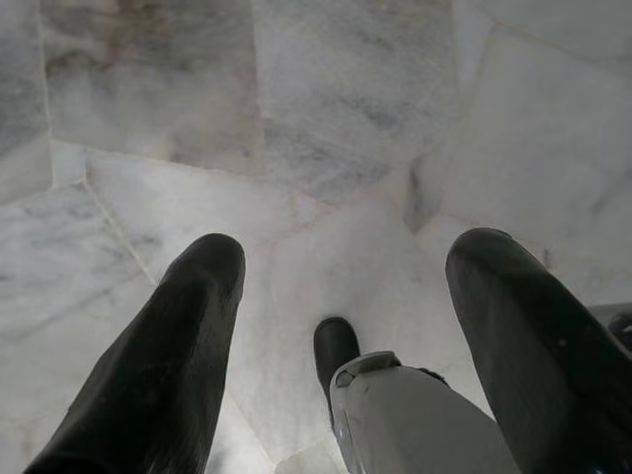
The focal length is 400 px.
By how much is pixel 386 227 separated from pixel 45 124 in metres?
0.546

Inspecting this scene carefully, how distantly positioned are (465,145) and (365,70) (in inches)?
7.91

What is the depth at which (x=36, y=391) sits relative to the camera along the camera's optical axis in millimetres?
619

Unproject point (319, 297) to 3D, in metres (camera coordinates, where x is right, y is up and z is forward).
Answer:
(0.000, -0.098, 0.632)

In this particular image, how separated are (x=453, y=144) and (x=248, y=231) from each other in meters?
0.358

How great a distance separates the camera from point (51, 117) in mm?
608

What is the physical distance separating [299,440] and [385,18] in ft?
2.243

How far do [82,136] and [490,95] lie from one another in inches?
25.51

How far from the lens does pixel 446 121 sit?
0.650 m

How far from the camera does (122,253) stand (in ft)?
2.033

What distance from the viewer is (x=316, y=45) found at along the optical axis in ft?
2.063

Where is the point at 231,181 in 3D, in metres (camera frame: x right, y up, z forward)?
(-0.137, 0.084, 0.625)

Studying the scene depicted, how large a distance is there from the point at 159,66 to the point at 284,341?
46.6 cm

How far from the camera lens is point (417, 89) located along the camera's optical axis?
643 mm

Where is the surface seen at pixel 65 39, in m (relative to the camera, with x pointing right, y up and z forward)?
(-0.385, 0.297, 0.607)

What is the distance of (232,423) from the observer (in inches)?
24.61

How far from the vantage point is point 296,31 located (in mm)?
626

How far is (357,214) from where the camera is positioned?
2.091ft
